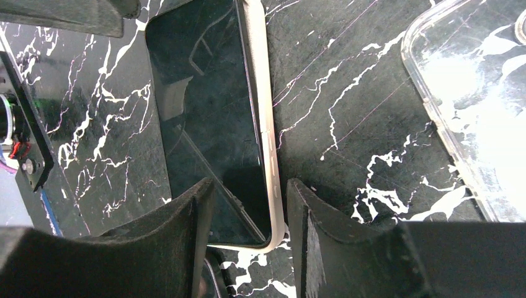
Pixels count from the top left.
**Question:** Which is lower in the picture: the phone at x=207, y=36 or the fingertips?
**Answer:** the fingertips

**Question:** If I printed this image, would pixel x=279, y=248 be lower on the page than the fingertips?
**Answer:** yes

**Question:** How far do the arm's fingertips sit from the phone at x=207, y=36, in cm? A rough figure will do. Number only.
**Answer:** 9

